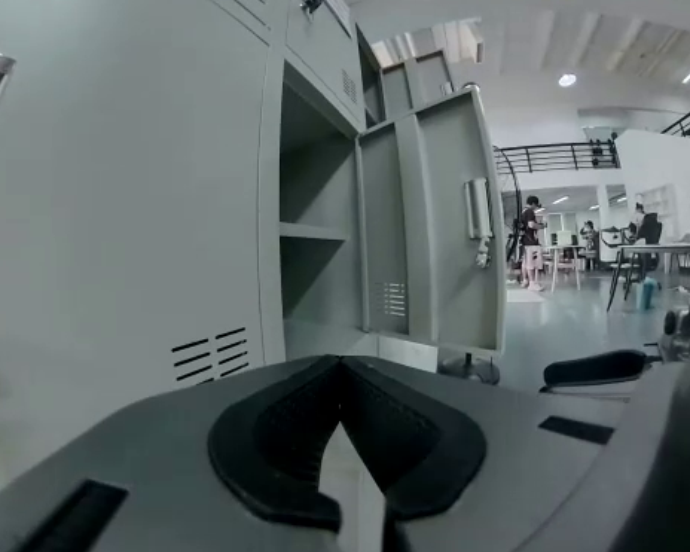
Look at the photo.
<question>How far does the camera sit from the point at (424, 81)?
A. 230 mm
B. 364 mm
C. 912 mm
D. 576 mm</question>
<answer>D</answer>
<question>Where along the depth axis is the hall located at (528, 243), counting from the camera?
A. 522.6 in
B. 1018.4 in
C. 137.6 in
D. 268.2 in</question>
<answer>C</answer>
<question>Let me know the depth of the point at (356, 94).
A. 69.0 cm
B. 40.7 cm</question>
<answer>B</answer>
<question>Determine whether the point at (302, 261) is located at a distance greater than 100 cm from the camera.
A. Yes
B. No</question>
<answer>B</answer>
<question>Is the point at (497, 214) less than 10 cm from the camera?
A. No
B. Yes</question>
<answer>A</answer>
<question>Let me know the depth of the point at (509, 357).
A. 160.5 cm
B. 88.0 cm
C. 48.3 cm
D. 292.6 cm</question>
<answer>A</answer>
